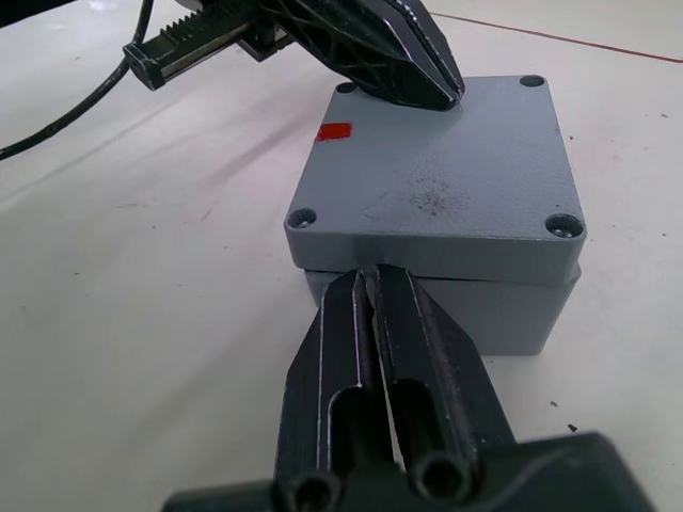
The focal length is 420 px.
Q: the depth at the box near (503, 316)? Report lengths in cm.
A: 10.9 cm
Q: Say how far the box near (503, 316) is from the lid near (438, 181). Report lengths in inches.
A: 1.5 in
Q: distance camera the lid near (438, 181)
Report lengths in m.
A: 0.104 m
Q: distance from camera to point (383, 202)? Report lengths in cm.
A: 10.0 cm
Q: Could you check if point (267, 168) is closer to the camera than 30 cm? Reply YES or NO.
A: YES
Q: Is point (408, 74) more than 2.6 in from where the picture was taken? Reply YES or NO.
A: YES
